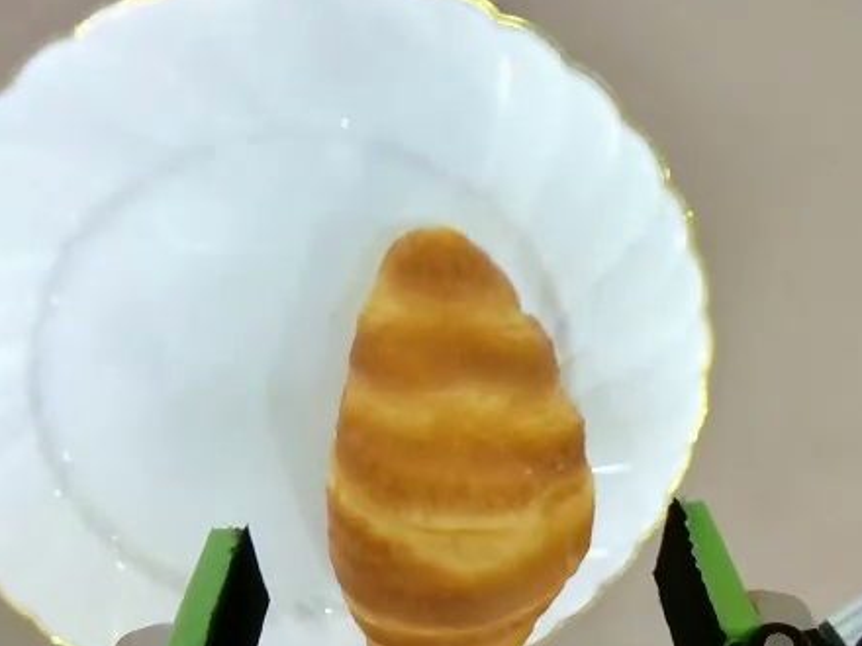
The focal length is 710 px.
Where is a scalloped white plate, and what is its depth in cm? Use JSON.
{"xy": [132, 255], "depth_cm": 16.4}
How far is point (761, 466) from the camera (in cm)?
22.6
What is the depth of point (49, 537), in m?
0.187
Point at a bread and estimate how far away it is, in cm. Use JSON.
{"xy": [461, 461], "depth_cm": 15.5}
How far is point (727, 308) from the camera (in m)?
0.199
